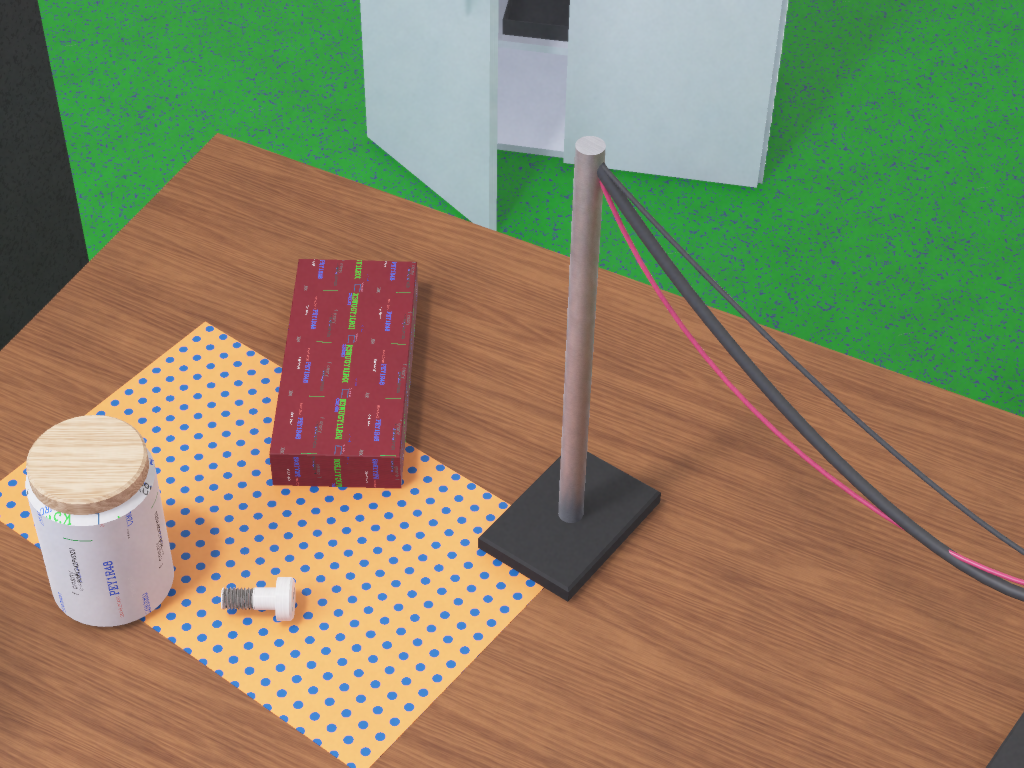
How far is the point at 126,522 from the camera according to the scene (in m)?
1.266

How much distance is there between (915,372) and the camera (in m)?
2.553

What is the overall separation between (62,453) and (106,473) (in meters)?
0.036

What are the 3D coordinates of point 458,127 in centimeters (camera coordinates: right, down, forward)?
(-7.4, -35.4, 265.1)

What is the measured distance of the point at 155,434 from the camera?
1.465 m

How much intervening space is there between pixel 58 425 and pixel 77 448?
26 millimetres

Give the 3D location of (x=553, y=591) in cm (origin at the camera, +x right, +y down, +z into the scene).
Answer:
(2.9, 14.7, 136.0)

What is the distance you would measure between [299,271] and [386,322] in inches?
3.64

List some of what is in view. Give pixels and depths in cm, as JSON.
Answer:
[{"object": "box", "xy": [346, 375], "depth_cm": 146.0}]

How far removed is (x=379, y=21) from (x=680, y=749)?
1624 millimetres

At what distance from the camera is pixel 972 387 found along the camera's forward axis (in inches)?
99.80

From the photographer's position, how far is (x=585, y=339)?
1256 mm

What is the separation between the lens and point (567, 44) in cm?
271.7

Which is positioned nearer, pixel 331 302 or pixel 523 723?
pixel 523 723

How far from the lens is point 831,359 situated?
153.1 centimetres

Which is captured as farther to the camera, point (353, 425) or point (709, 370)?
point (709, 370)

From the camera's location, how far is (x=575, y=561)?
4.479ft
